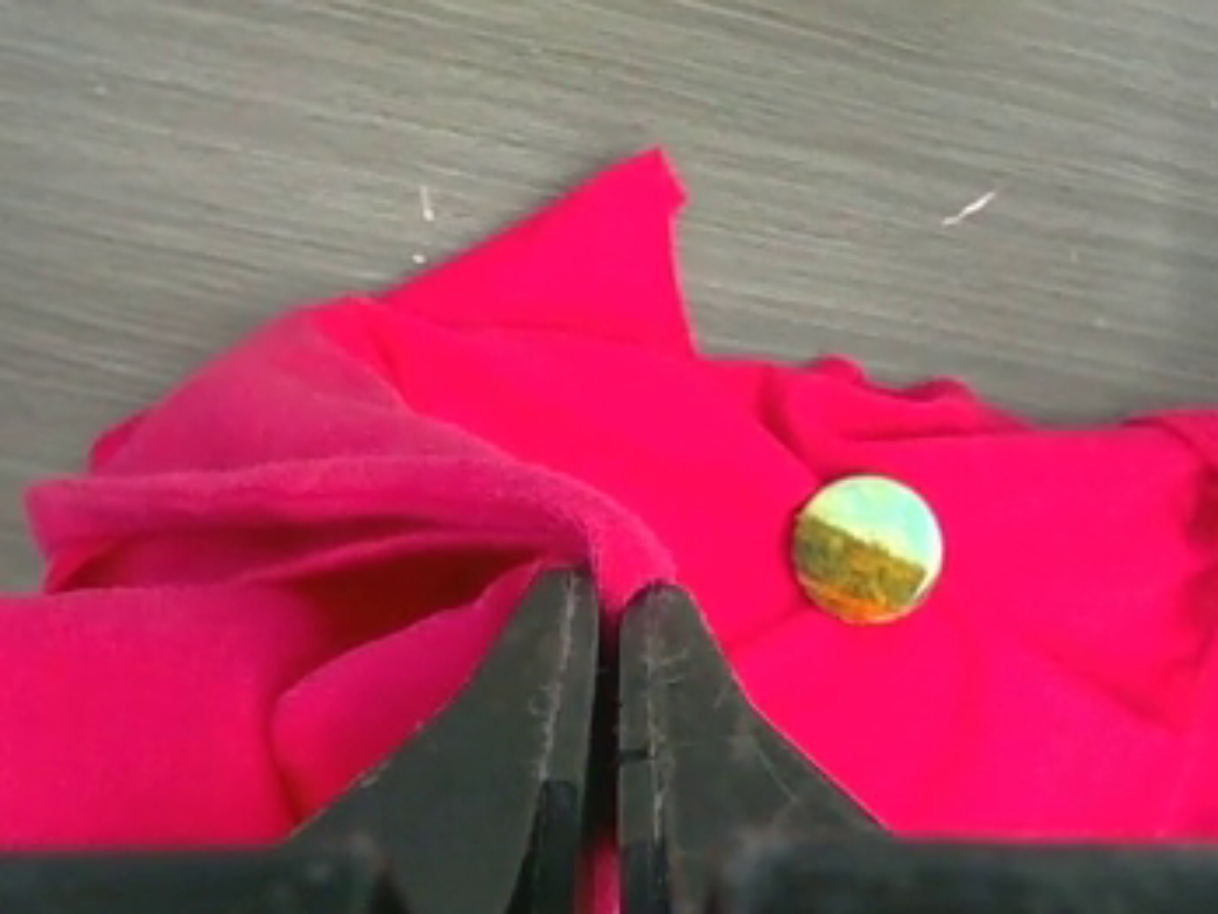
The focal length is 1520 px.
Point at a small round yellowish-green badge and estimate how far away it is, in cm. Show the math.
Location: (869, 544)
Opposite edges: (792, 549), (943, 549)
Size in the image = 943 - 792 = 151 px
Actual size ≈ 4.4 cm
Distance = focal length · actual size / size in the image = 1520 · 4.4 / 151 = 44.3 cm
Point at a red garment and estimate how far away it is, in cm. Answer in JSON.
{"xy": [197, 628], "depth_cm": 17.3}
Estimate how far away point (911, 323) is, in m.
0.508
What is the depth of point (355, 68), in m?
0.468
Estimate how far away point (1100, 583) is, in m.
0.486
